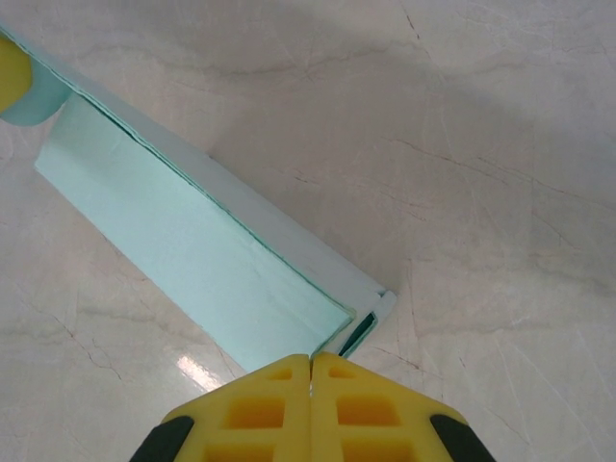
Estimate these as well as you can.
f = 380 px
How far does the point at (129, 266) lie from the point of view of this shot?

~263 mm.

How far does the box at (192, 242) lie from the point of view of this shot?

~130 mm.

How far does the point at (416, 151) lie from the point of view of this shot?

~217 mm.

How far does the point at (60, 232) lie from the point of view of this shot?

~284 mm.

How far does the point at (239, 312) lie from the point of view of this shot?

~123 mm.

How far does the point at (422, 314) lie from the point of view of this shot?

~206 mm.

